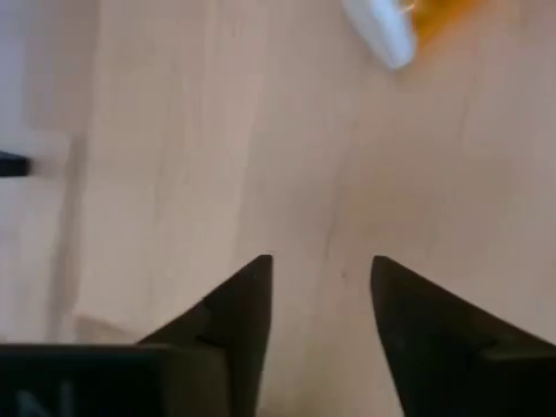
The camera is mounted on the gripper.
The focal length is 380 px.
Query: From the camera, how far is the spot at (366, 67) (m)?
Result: Around 0.167 m.
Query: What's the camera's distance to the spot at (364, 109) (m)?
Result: Close to 0.170 m.
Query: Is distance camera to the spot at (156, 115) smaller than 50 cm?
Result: yes
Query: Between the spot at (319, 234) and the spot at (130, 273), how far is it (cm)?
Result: Somewhere around 11.3 cm.
